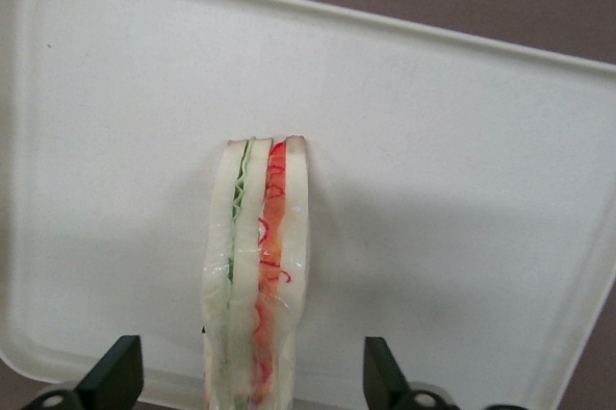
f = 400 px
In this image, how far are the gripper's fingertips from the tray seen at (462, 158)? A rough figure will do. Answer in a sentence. The tray sits 0.16 meters from the gripper's fingertips.
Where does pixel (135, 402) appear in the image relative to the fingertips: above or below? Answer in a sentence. In the image, pixel (135, 402) is below the fingertips.
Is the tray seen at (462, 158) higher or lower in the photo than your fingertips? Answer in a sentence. The tray seen at (462, 158) is higher in the photo.
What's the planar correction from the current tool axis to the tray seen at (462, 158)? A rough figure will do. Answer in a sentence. It's 0.11 meters right and 0.07 meters up.
